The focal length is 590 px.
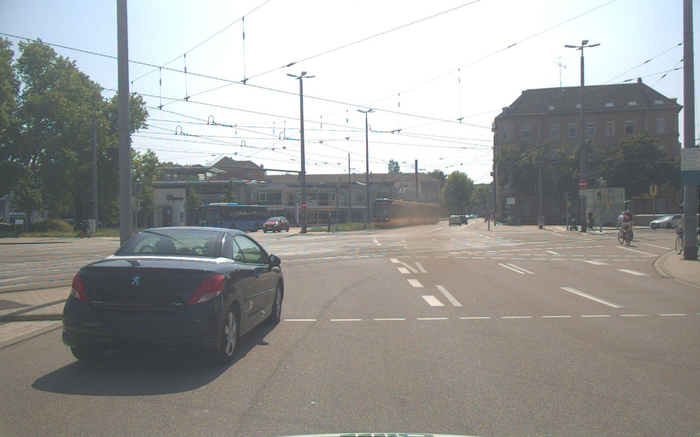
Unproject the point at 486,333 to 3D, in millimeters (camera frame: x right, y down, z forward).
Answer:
(1806, 1557, 8128)

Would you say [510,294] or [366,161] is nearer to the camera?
[510,294]

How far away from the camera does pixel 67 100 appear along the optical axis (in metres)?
66.0

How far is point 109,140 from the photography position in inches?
2587

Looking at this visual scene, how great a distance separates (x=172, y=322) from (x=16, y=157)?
71.1 m

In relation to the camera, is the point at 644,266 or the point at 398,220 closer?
the point at 644,266

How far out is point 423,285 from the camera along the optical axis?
13612 mm

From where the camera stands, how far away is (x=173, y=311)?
5525 millimetres

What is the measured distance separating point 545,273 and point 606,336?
8.62m

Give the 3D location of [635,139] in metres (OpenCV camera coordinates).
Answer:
(35.92, -9.21, 75.50)

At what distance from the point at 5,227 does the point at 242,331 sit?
213ft

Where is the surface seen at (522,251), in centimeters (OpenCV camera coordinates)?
(691, 145, 2445)

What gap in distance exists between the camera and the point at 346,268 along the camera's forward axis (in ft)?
57.5

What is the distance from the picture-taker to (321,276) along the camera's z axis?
51.3ft

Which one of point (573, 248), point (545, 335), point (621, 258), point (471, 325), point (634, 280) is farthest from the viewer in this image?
point (573, 248)

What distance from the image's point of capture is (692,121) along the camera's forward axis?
20.8m

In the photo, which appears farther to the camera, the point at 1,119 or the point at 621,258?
the point at 1,119

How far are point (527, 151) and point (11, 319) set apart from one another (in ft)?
249

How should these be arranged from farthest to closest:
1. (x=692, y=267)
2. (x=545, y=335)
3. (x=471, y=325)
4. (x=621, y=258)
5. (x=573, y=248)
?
(x=573, y=248) → (x=621, y=258) → (x=692, y=267) → (x=471, y=325) → (x=545, y=335)

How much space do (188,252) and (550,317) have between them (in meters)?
6.29

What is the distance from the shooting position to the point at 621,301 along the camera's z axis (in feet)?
37.3

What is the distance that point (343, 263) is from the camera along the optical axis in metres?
18.9

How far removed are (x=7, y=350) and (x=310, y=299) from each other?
5.52m
